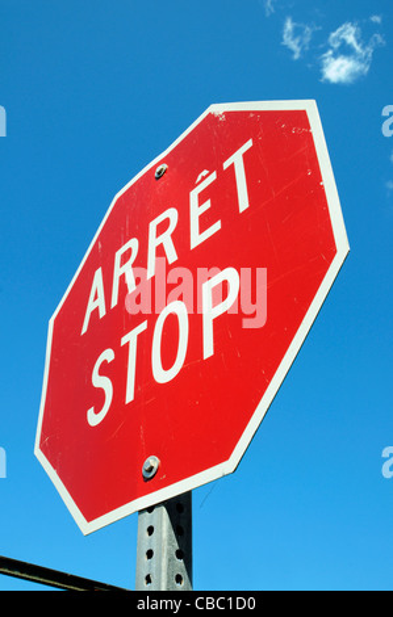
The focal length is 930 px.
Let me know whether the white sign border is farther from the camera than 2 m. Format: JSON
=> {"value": false}
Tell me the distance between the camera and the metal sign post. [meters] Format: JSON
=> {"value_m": 1.19}
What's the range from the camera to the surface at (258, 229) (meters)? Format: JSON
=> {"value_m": 1.32}
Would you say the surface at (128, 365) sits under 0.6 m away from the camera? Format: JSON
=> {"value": false}
